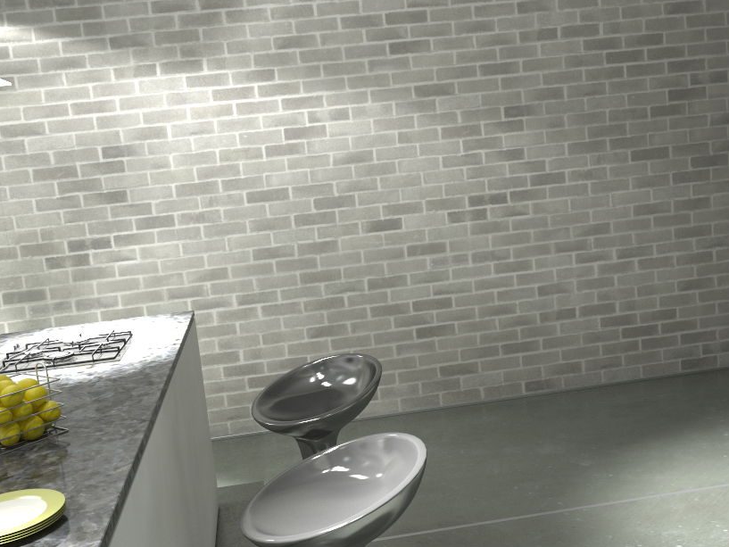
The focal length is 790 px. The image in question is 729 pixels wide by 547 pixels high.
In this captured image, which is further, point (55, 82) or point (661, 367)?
point (661, 367)

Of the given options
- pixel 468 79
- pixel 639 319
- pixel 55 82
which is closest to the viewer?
pixel 55 82

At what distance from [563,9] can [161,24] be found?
2422mm

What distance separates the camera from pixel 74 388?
247 centimetres

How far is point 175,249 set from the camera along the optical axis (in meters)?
4.71

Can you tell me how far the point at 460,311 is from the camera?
5.02m

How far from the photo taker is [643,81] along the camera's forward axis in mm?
5015

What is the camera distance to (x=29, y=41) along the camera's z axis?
4.45 meters

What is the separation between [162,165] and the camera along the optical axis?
15.2ft

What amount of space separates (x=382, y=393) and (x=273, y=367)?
71 centimetres

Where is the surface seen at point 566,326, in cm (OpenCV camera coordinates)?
(130, 34, 513)

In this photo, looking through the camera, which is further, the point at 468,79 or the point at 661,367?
the point at 661,367

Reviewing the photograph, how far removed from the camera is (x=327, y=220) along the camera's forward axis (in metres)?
4.82

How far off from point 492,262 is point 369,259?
0.78 meters

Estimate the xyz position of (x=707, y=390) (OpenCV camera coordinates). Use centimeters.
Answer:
(210, 72, 492)

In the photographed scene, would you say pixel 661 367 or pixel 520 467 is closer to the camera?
pixel 520 467

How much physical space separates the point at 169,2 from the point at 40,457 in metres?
3.38

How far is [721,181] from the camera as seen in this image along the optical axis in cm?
517

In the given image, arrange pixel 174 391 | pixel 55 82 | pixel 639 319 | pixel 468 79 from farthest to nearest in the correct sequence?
pixel 639 319
pixel 468 79
pixel 55 82
pixel 174 391

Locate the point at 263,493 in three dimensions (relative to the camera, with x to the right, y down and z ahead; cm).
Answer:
(-24, 53, 190)

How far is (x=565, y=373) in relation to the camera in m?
5.17

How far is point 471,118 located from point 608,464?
2.19m

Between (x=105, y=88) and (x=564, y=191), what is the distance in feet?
9.35
